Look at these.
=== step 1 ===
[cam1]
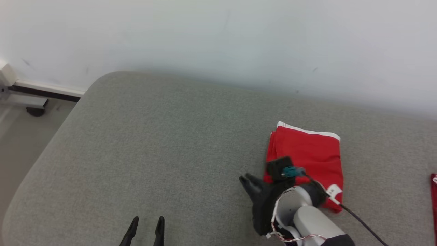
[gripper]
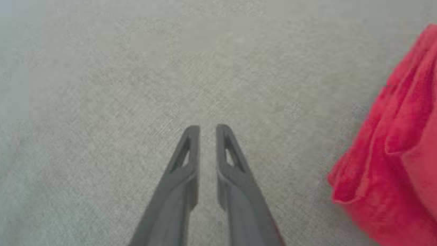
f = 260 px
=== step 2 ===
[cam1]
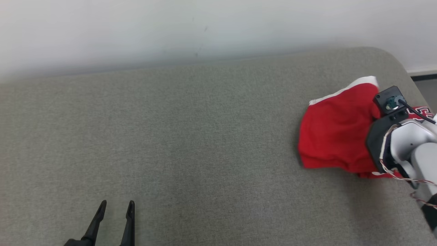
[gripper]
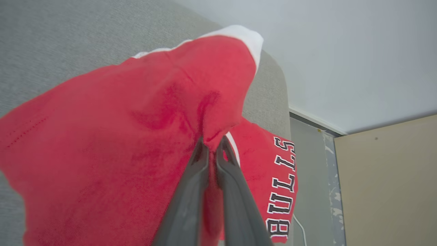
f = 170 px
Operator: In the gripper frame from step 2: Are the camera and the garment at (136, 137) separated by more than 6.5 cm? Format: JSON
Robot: {"estimate": true}
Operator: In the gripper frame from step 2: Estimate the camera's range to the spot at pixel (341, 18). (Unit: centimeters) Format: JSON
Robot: {"estimate_cm": 39}
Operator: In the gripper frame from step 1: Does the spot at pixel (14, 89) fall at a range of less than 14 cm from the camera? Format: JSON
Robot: {"estimate": false}
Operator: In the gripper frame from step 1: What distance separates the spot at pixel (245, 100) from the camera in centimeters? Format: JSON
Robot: {"estimate_cm": 20}
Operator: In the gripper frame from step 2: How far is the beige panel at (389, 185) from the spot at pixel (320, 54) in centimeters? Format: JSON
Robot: {"estimate_cm": 67}
